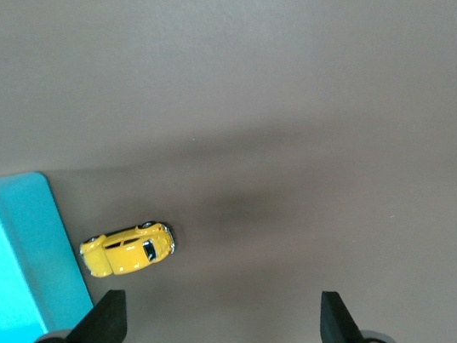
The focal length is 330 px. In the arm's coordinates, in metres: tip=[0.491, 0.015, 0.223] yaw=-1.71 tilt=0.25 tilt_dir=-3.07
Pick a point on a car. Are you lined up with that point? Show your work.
Car: pixel (128, 251)
Spot straight below the gripper: (226, 163)
Error right in the picture: about -0.115 m
Error up in the picture: about -0.091 m
Picture right, in the arm's axes = (cos(yaw), sin(yaw)) = (cos(-1.71), sin(-1.71)) = (-0.139, -0.990)
Picture up, in the arm's axes = (-sin(yaw), cos(yaw)) = (0.990, -0.139)
Move = error right * picture right + error up * picture up = -0.115 * (-0.139, -0.990) + (-0.091) * (0.990, -0.139) = (-0.074, 0.126) m
Goal = tip + move = (0.491, 0.015) + (-0.074, 0.126) = (0.417, 0.141) m
Length of the move = sqrt((-0.074)^2 + 0.126^2) = 0.146 m
Lined up (within 0.02 m)? 0.146 >= 0.02, so no
